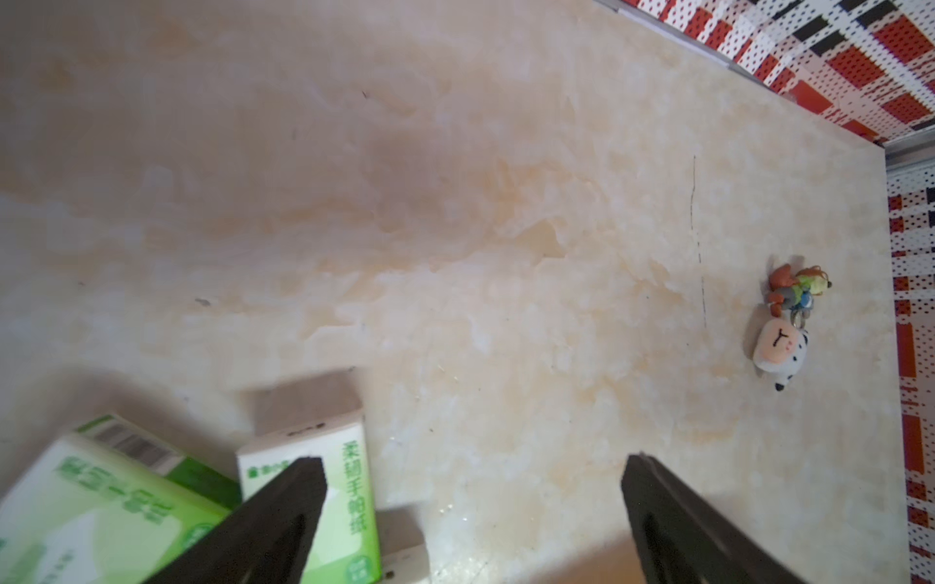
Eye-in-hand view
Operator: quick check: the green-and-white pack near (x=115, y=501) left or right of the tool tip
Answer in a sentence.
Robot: To grasp the green-and-white pack near (x=115, y=501), the jaws have to slide left.
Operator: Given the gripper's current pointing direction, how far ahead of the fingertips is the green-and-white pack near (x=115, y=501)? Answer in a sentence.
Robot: The axial distance from the jaws to the green-and-white pack near (x=115, y=501) is 1.4 cm.
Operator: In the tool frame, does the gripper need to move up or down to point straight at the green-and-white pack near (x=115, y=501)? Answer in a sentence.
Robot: In the tool frame, pointing straight at the green-and-white pack near (x=115, y=501) requires the gripper to move down.
